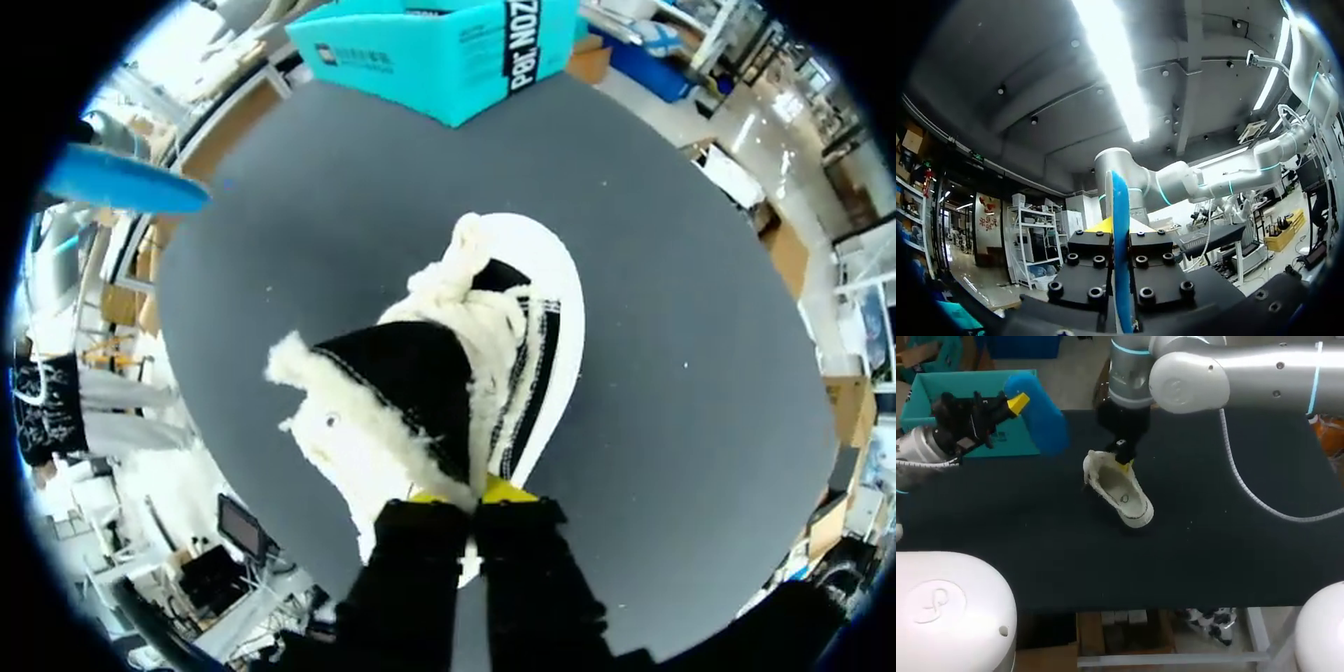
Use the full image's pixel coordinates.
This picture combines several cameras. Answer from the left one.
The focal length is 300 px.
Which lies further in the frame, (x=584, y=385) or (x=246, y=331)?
(x=246, y=331)

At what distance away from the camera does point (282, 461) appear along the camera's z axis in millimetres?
245

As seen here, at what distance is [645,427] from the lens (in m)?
0.217

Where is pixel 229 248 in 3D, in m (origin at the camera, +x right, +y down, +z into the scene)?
(-0.309, -0.142, 0.267)

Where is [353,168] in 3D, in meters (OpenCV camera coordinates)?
(-0.124, -0.206, 0.255)

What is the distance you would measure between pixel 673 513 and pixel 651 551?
46 mm

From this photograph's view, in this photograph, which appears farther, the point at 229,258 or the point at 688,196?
the point at 229,258

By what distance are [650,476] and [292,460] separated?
0.343 m

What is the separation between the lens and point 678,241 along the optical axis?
0.732 feet

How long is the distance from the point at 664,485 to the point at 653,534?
0.187 ft

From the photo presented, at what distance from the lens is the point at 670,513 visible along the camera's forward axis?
0.208 m

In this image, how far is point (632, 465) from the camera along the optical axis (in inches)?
8.50

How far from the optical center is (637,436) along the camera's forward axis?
0.217 metres

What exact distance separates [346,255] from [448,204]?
10.6 centimetres

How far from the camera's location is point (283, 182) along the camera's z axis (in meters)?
0.264

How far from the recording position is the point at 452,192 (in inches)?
9.55

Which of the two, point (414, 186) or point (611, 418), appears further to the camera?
point (414, 186)
